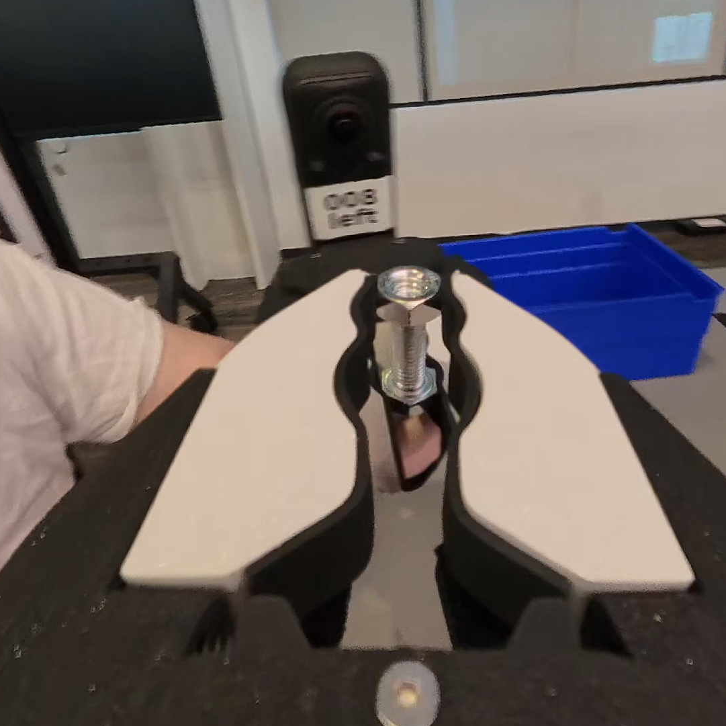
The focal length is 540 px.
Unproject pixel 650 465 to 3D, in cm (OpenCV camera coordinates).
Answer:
(4.1, 1.4, 7.5)

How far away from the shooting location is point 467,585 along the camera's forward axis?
77 millimetres

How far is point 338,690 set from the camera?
2.05 inches

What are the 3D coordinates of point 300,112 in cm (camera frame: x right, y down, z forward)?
(-2.4, -10.1, 21.2)

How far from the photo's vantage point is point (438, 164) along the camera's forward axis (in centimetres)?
280.1

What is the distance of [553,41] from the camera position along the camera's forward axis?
2.507m

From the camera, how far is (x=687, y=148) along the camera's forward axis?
2.647 metres

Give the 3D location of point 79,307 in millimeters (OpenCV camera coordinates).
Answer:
(-200, -43, 409)

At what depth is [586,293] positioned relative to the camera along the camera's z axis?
2.290 ft

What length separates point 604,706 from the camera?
0.161 feet

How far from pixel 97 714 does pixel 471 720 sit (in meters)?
0.033

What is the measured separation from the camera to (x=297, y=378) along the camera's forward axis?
9.4 centimetres

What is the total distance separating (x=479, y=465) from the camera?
77mm
